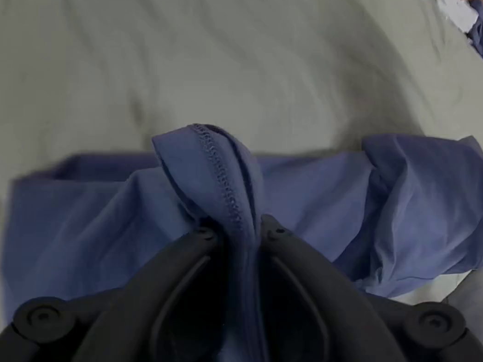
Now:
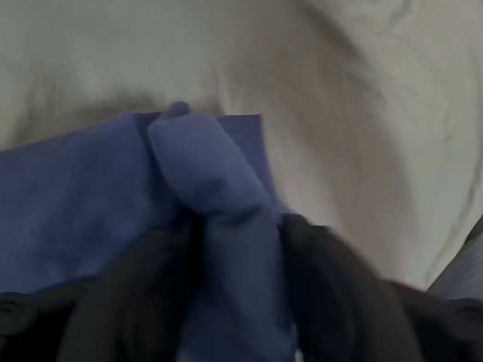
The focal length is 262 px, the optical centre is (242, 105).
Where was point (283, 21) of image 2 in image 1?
[404, 91]
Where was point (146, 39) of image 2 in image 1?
[342, 79]
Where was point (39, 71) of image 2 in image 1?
[273, 72]
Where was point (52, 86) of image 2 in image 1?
[285, 88]
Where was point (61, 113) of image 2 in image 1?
[293, 109]
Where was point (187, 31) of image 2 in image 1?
[362, 81]
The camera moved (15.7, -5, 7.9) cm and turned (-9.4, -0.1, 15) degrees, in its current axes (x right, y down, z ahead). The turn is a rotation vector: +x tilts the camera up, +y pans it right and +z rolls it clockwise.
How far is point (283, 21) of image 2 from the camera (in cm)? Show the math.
Match in image 1: (404, 91)
Lens distortion: too large to triangulate
Estimated depth ≈ 20.4 cm
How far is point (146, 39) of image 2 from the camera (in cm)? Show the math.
Match in image 1: (342, 79)
Lens distortion: too large to triangulate
Estimated depth ≈ 17.3 cm
